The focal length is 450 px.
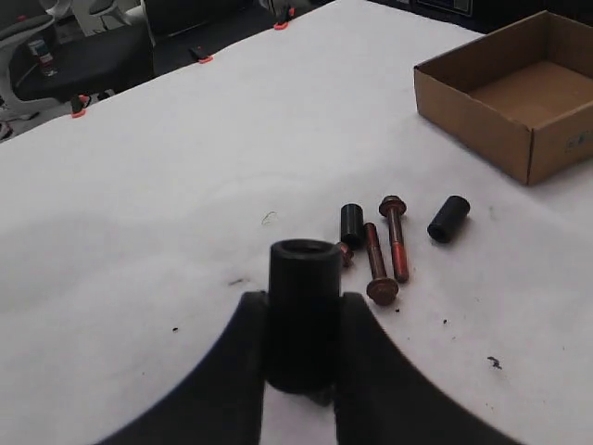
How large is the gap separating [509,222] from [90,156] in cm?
46.0

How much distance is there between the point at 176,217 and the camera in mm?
421

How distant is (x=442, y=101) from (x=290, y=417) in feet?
0.944

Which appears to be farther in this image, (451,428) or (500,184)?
(500,184)

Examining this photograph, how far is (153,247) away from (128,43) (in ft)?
5.442

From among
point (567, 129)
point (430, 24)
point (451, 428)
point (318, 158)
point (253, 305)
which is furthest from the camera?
point (430, 24)

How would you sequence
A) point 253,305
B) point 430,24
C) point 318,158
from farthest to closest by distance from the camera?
point 430,24, point 318,158, point 253,305

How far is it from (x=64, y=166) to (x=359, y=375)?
0.550 metres

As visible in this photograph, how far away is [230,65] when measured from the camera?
646 millimetres

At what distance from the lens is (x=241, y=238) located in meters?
0.378

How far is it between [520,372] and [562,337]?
0.109ft

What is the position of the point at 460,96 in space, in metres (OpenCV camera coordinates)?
(0.134, -0.087, 0.379)

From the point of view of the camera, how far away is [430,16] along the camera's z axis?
67.2cm

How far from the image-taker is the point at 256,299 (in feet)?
0.380

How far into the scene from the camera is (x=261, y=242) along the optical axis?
369mm

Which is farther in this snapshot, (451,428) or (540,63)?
(540,63)

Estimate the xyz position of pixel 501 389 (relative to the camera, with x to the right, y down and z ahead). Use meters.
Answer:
(0.108, 0.099, 0.244)

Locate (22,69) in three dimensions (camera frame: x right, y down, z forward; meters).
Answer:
(-1.097, -0.527, 1.824)

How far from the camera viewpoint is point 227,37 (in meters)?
1.511

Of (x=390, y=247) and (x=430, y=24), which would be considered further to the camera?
(x=430, y=24)

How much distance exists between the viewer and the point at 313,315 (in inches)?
4.16

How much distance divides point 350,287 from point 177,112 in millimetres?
367

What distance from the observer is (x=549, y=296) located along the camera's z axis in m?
0.277
